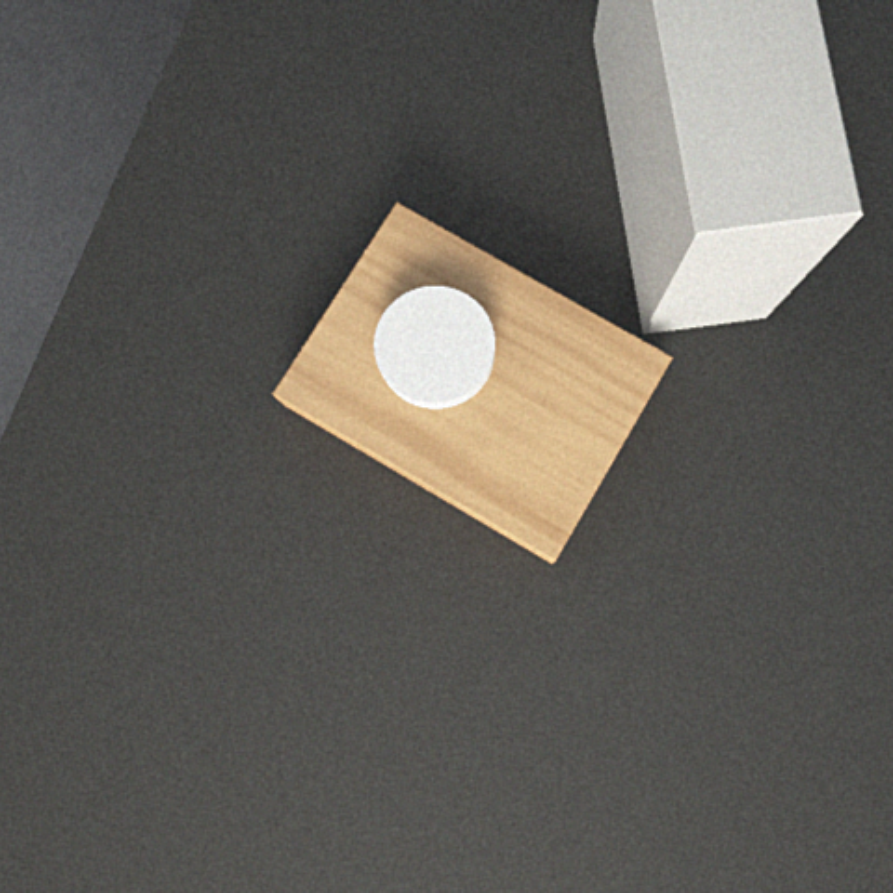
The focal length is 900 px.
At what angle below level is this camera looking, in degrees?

80

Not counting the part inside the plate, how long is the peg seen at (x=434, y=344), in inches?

0.4

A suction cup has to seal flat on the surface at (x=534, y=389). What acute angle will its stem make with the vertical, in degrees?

0

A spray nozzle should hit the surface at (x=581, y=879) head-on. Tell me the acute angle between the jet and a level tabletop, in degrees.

90

